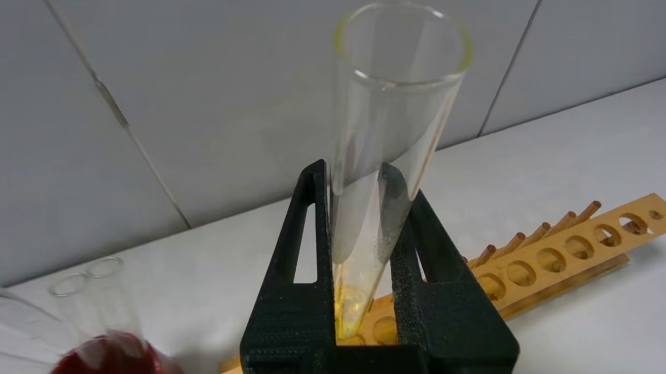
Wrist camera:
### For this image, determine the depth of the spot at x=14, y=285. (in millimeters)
373

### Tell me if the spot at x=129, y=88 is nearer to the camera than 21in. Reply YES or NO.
YES.

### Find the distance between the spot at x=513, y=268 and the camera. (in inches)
11.6

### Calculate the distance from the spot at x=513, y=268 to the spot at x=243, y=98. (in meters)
0.269

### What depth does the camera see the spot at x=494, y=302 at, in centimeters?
27.5

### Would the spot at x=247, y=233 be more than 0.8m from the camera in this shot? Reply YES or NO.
NO.

